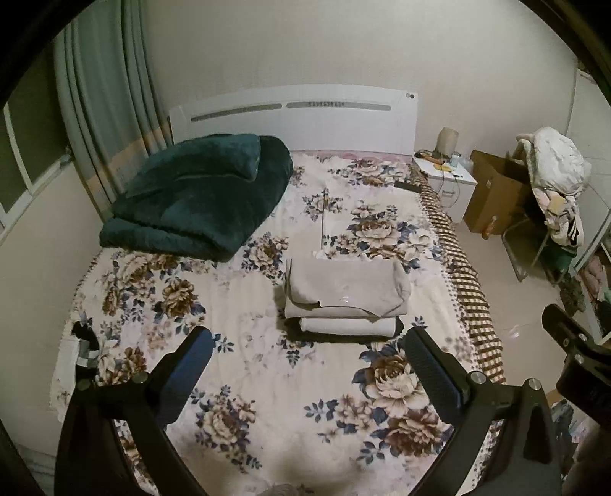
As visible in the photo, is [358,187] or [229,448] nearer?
[229,448]

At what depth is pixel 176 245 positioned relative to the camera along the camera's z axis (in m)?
0.807

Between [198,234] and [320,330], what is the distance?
0.543m

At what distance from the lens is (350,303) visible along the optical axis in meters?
0.554

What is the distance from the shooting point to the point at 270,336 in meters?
0.626

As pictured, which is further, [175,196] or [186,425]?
[175,196]

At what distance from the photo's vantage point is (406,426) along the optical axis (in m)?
0.426

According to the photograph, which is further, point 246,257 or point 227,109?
point 227,109

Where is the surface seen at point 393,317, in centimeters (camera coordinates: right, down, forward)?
(22.2, 15.4, 56.4)

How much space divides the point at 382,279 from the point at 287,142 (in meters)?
1.298

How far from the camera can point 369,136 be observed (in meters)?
1.423

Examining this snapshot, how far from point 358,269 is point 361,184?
0.686 metres

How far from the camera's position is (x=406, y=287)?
55.6 centimetres

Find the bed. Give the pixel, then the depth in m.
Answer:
(237, 382), 0.532 m

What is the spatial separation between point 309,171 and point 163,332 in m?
1.072

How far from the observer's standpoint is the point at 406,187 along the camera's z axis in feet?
3.722

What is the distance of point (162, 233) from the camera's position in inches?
32.18

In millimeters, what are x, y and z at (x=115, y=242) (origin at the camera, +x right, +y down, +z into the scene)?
(-936, -74, 850)
